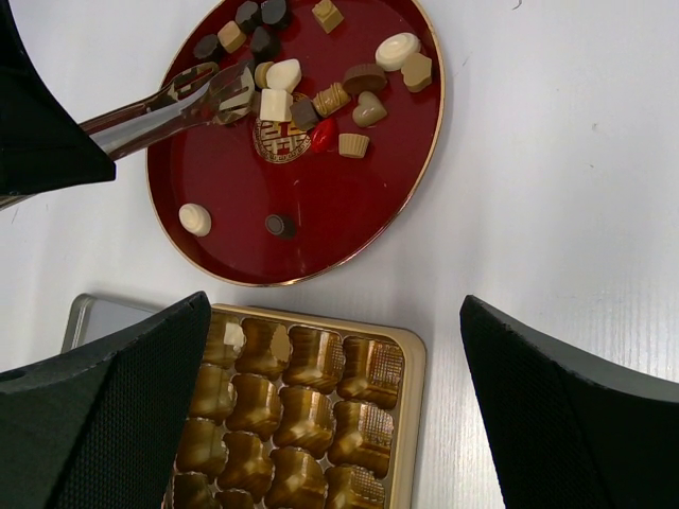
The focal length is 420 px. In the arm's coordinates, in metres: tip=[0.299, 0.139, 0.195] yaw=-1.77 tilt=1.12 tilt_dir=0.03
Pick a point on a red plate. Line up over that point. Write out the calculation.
Red plate: pixel (343, 200)
Where the gripper would land: (435, 321)
Error right in the picture ~ -0.074 m
Error up in the picture ~ 0.101 m
Picture right, in the arm's axes = (cos(yaw), sin(yaw)) = (cos(-1.77), sin(-1.77)) = (-0.198, -0.980)
Picture up, in the arm's axes = (-sin(yaw), cos(yaw)) = (0.980, -0.198)
Move = error right * picture right + error up * picture up = -0.074 * (-0.198, -0.980) + 0.101 * (0.980, -0.198) = (0.114, 0.053) m
Target = tip + move = (0.299, 0.139) + (0.114, 0.053) = (0.413, 0.192) m
Length of the move = sqrt(0.114**2 + 0.053**2) = 0.126 m
Lined up before moving (within 0.02 m)? 0.126 >= 0.02, so no
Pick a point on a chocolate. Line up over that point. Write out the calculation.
Chocolate: pixel (244, 20)
Where the gripper would land: (435, 321)
Error right in the picture ~ -0.171 m
Error up in the picture ~ 0.292 m
Picture right, in the arm's axes = (cos(yaw), sin(yaw)) = (cos(-1.77), sin(-1.77)) = (-0.198, -0.980)
Picture up, in the arm's axes = (-sin(yaw), cos(yaw)) = (0.980, -0.198)
Move = error right * picture right + error up * picture up = -0.171 * (-0.198, -0.980) + 0.292 * (0.980, -0.198) = (0.320, 0.110) m
Target = tip + move = (0.299, 0.139) + (0.320, 0.110) = (0.619, 0.249) m
Length of the move = sqrt(0.320**2 + 0.110**2) = 0.338 m
Lined up before moving (within 0.02 m)? 0.338 >= 0.02, so no
